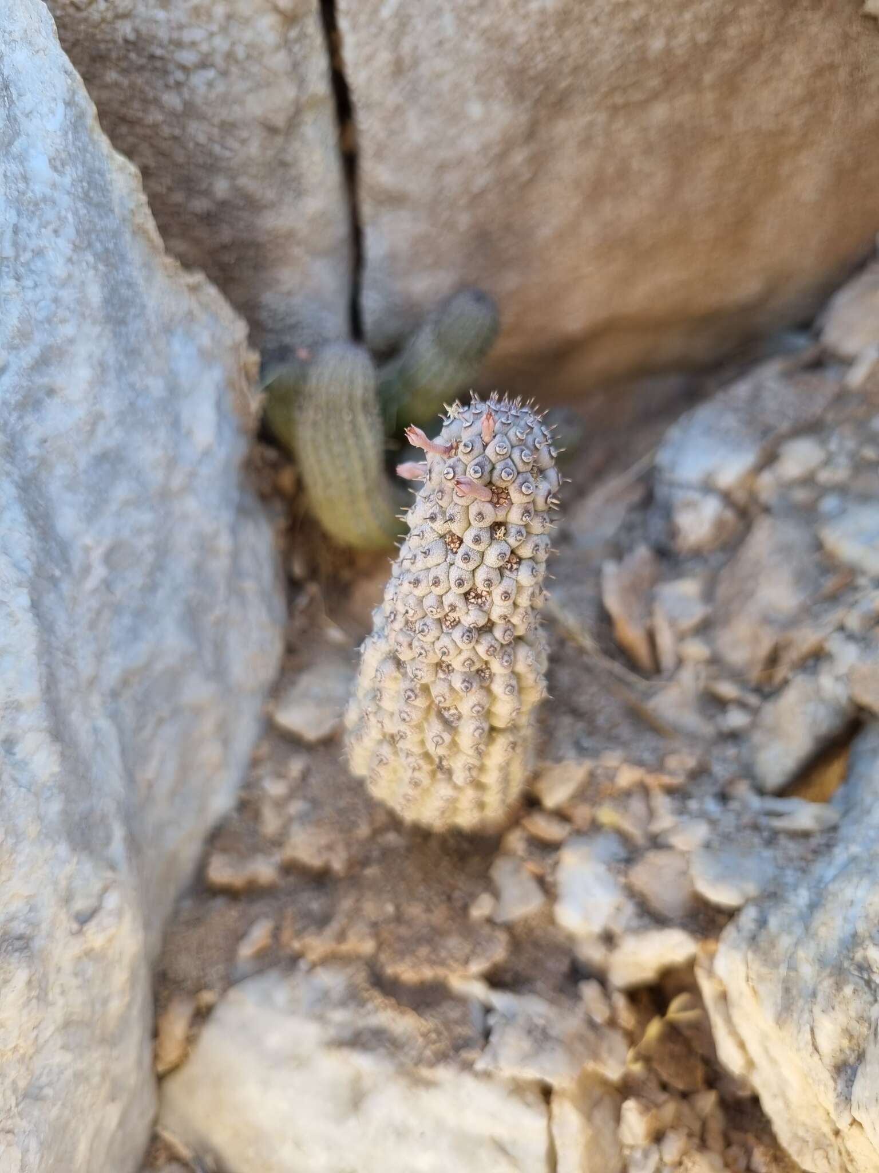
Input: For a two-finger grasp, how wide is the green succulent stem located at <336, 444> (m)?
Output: 0.027 meters
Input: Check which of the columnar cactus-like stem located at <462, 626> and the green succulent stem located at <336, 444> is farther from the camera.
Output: the green succulent stem
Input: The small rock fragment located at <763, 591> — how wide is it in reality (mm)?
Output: 25 millimeters
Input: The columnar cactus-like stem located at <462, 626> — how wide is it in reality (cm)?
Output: 4.1 centimeters
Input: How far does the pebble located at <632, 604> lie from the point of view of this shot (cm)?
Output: 39.7 centimeters
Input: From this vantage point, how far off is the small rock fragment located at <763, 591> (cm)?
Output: 37.7 centimeters
